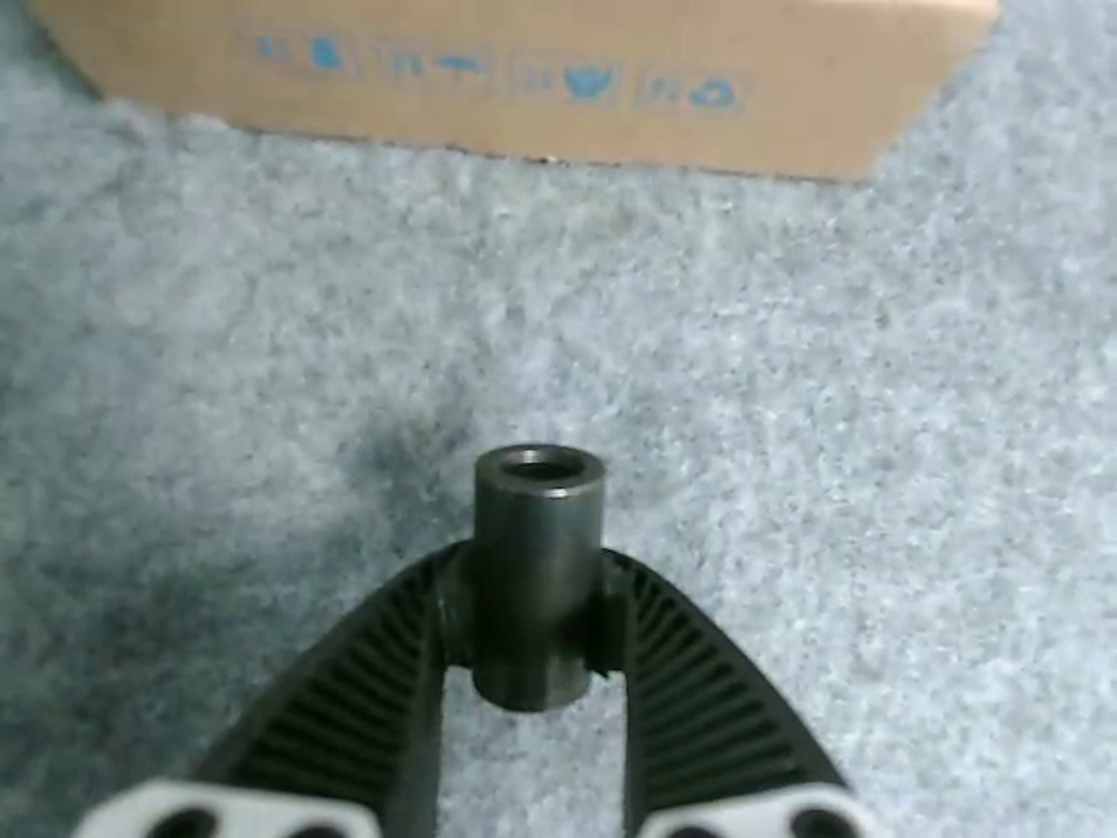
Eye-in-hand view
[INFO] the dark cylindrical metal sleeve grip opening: 0.019 meters
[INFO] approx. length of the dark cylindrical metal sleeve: 0.038 meters
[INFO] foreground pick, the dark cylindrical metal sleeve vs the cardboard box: the dark cylindrical metal sleeve
